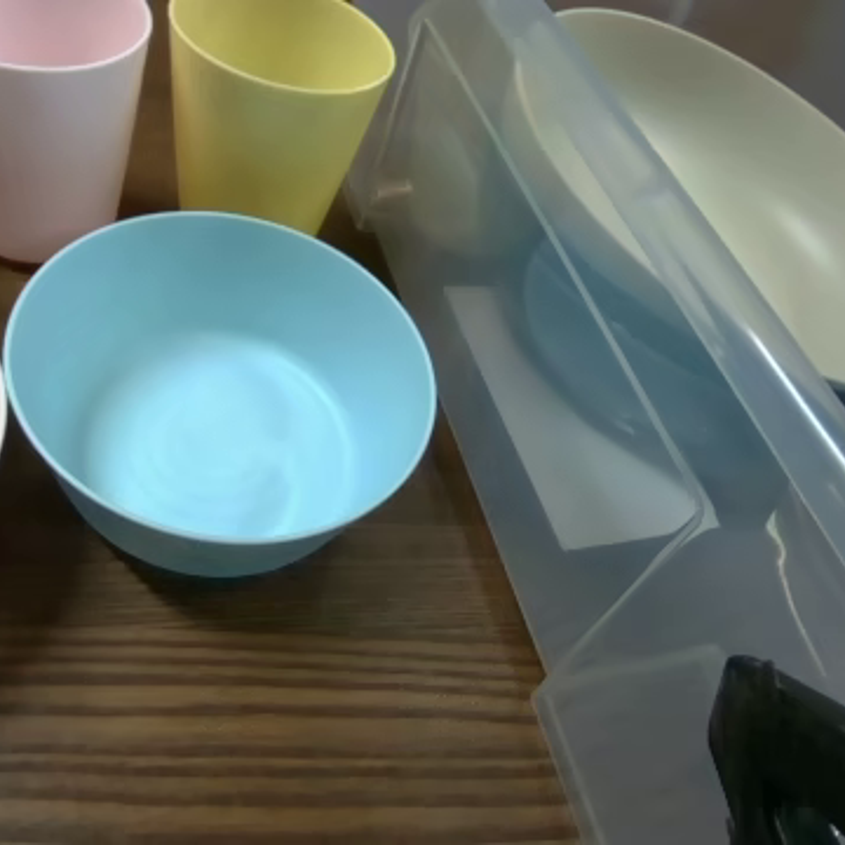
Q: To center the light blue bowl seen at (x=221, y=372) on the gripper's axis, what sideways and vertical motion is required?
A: 4.5 centimeters to the left; 2.9 centimeters down
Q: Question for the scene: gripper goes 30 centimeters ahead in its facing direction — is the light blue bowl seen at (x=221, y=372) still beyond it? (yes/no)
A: no
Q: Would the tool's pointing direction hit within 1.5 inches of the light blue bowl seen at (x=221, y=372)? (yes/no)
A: no
